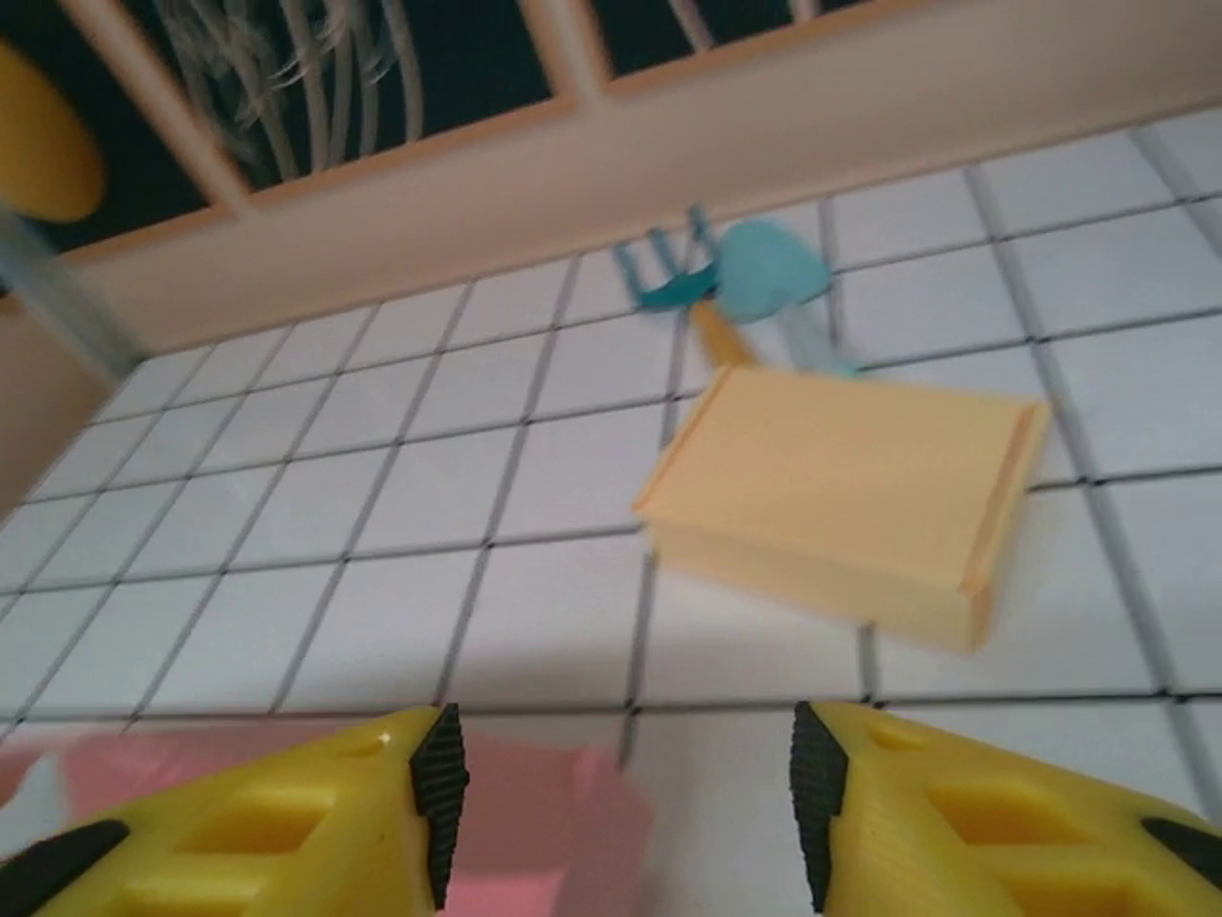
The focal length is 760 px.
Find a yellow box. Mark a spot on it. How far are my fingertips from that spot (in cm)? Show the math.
Where the fingertips would meet: pixel (627, 745), depth ≈ 9.3 cm
Yellow box: pixel (860, 501), depth ≈ 30.9 cm
Forward = object depth − fingertip depth = 30.9 − 9.3 = 21.6 cm
Right of the fingertips ≈ 10.0 cm
Down from the fingertips ≈ -2.0 cm
Distance = √(forward² + right² + down²) = √(21.6² + 10.0² + (-2.0)²) = 23.9 cm
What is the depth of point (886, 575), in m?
0.286
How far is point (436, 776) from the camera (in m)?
0.086
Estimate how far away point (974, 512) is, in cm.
28.7
